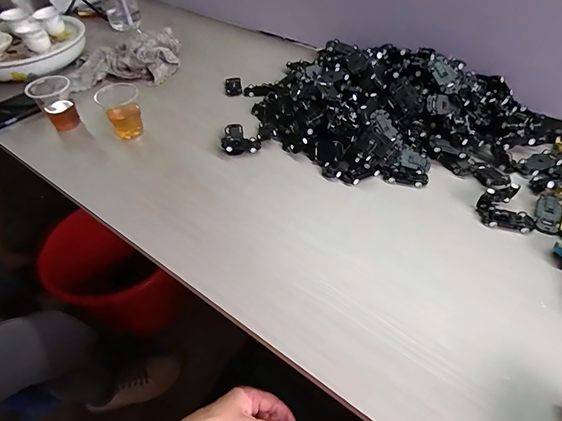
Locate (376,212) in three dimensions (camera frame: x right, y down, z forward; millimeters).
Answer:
(137, 3, 514)

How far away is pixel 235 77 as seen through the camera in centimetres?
72.6

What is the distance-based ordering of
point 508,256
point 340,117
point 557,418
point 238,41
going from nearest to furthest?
point 557,418 < point 508,256 < point 340,117 < point 238,41

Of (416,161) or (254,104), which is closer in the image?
(416,161)

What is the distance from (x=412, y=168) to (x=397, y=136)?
55mm

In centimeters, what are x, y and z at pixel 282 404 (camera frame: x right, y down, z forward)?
(0.2, 23.1, 42.4)

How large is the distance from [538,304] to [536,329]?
31mm

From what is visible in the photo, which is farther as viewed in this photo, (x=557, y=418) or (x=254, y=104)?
(x=254, y=104)

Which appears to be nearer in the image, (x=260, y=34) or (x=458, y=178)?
(x=458, y=178)

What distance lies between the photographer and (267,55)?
0.773m

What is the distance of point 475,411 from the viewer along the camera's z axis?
1.198ft

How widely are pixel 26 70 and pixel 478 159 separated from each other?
2.731 ft

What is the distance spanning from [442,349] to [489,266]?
124 millimetres

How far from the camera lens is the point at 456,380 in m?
0.389

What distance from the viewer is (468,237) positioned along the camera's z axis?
476mm

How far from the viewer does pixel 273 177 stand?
0.564m

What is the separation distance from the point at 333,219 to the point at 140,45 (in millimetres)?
564

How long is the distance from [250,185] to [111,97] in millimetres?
275

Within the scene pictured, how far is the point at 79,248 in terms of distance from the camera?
933 mm

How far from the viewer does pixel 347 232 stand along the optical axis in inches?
19.99

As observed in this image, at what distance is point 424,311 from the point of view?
1.441 ft

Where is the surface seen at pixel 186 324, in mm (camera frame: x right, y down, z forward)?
(-268, 323, 1012)

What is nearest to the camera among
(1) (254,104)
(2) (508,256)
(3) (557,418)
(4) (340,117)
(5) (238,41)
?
(3) (557,418)
